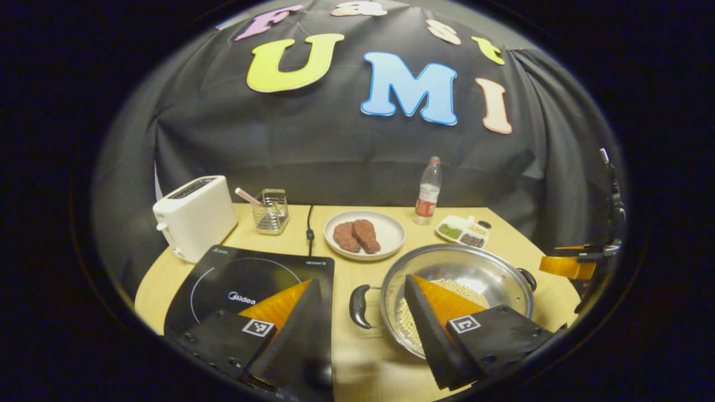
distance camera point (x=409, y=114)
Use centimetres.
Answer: ~51.8 cm.
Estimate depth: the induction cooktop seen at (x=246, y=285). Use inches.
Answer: ~8.8 in.
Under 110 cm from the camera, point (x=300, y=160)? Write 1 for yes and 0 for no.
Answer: 1
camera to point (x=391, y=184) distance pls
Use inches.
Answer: ~25.2 in.
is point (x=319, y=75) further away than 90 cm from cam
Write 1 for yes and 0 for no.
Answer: 0
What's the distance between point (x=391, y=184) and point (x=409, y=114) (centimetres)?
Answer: ~29.5 cm.
